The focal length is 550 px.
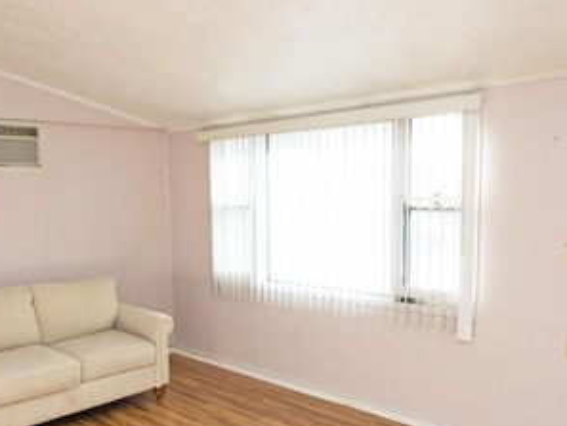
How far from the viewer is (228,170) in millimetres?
4570

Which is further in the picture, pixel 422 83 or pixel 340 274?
pixel 340 274

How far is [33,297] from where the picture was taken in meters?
3.85

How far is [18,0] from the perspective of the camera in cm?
279

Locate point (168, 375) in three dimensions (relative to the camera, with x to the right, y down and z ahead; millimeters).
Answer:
(-896, 1267, 4139)

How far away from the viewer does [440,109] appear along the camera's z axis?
3.28m

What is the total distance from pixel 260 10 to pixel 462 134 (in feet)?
4.59

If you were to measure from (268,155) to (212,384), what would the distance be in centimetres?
186

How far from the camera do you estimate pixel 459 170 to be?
3321mm

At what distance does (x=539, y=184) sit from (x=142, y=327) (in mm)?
2775

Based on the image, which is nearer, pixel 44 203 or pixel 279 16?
pixel 279 16

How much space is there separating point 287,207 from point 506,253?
1623 millimetres

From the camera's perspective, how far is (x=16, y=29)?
3175 millimetres

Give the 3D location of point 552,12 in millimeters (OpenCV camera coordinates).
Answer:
(1093, -811, 2392)

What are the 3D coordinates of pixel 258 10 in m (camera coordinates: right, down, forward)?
(-0.12, -0.93, 2.63)

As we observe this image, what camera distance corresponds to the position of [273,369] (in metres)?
4.36

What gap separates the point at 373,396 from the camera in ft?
12.3

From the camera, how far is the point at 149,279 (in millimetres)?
5020

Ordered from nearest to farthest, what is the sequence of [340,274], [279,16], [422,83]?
[279,16] → [422,83] → [340,274]

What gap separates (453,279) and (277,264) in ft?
4.66

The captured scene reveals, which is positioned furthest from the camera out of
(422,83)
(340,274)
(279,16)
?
(340,274)

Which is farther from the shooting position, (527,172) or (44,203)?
(44,203)

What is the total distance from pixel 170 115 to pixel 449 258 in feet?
8.35
